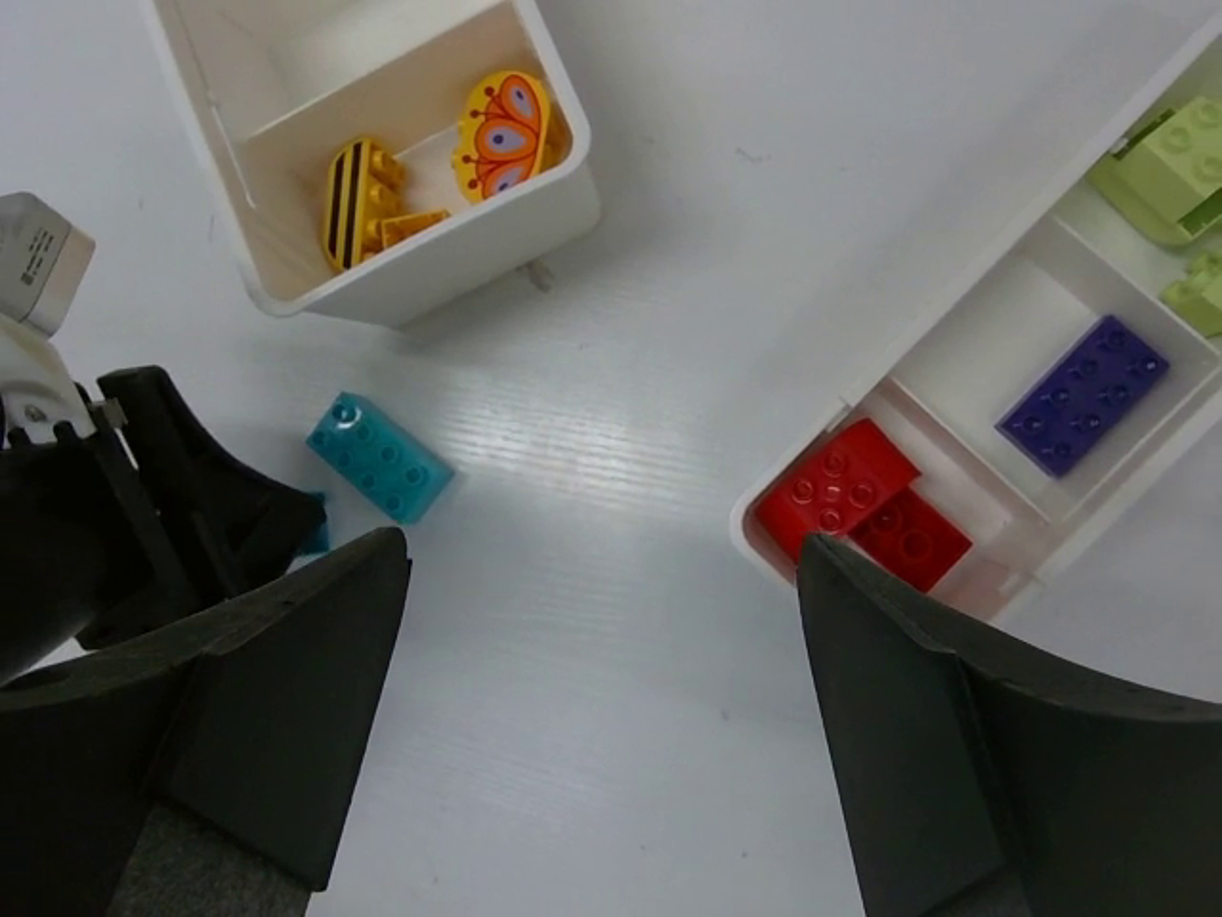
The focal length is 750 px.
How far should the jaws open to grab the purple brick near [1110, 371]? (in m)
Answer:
0.032 m.
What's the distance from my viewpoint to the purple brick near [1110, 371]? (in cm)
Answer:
30.4 cm.
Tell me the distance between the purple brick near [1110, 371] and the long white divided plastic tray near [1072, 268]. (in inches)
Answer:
1.8 in.
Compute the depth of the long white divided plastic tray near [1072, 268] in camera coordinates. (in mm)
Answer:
304 mm.
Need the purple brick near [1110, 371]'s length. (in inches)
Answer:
2.5 in.
